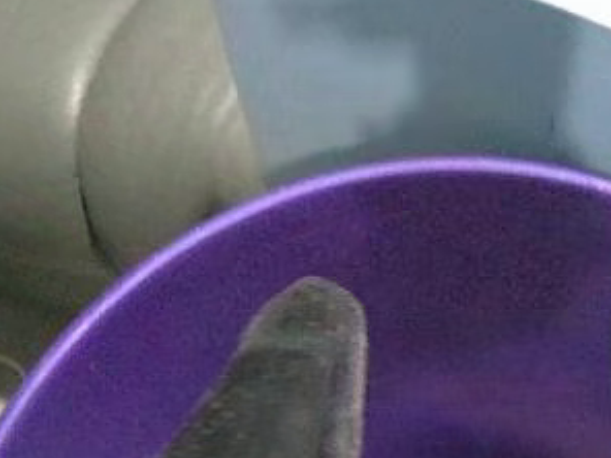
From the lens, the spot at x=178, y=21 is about 58.1 centimetres away.
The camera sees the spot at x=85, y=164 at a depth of 56.9 centimetres.
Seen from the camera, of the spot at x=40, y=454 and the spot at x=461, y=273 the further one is the spot at x=461, y=273.
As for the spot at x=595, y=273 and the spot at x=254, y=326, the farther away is the spot at x=595, y=273.
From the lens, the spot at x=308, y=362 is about 7.7 centimetres away.
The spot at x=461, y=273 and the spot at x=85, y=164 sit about 33.5 centimetres from each other.
